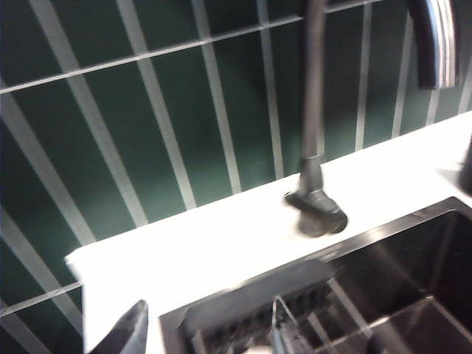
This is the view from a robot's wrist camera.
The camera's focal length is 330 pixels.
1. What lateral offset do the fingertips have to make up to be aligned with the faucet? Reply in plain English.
It's 0.119 m right.
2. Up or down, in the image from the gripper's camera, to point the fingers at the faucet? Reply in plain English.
Up from the camera's view.
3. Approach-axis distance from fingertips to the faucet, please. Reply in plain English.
Close to 0.150 m.
